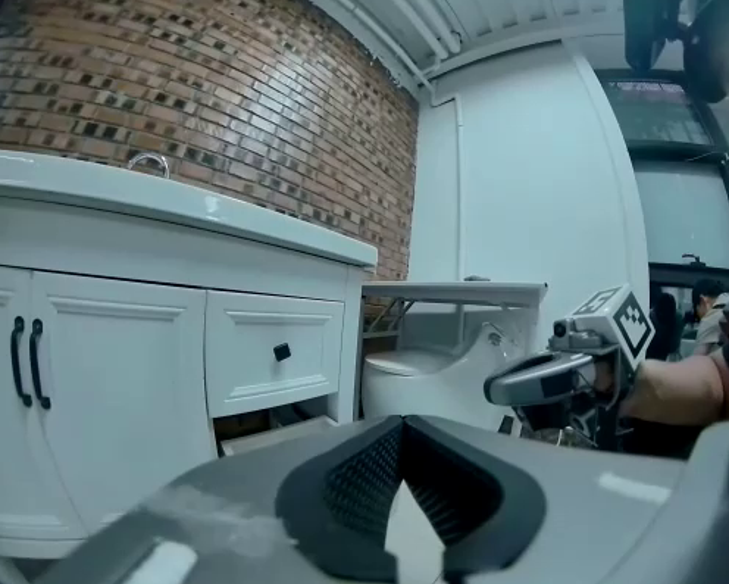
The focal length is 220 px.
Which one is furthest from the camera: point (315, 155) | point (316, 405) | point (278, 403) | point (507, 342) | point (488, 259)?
point (488, 259)

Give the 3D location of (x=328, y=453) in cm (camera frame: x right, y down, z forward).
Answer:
(-1.3, 5.5, 6.5)

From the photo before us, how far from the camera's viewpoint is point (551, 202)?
34.93 inches

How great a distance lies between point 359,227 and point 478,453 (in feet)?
3.90

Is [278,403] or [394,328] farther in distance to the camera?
[394,328]

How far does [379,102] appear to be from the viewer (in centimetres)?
127.1

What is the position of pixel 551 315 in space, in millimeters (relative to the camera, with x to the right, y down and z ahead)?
(902, 109, 851)

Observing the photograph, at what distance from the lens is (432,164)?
4.690 feet

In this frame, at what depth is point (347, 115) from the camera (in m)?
1.09

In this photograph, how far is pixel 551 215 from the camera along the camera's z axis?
0.89 metres

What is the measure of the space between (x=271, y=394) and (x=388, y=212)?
3.976 ft

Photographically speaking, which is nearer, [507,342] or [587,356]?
[587,356]

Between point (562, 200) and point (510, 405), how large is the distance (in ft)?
4.15

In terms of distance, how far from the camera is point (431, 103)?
1497mm

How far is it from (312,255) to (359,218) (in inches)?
30.55

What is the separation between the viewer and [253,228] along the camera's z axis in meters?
0.35

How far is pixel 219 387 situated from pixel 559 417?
49.9cm

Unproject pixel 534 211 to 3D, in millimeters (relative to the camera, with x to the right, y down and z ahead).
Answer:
(894, -447, 952)

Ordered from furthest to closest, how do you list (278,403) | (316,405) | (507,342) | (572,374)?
(507,342)
(316,405)
(278,403)
(572,374)

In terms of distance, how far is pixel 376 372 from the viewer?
82.4 centimetres

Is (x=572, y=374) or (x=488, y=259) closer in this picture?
(x=572, y=374)

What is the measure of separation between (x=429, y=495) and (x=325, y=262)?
1.520 feet

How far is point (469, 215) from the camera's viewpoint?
1.20 meters
